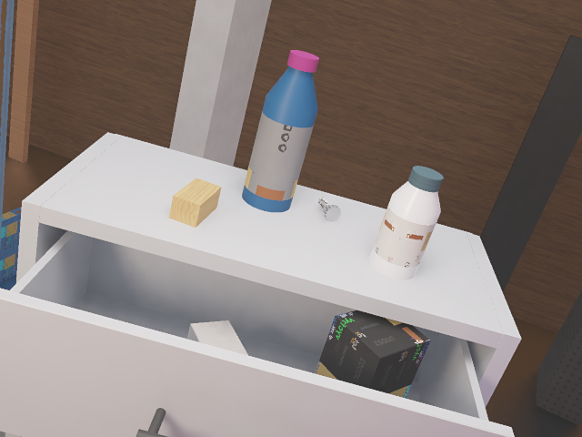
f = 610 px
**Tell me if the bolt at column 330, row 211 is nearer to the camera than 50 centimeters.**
nope

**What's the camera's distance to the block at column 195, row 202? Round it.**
58 centimeters

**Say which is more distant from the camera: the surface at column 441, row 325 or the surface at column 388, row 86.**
the surface at column 388, row 86

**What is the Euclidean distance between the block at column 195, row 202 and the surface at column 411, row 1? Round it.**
275 centimeters

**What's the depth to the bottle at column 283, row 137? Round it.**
62 centimeters

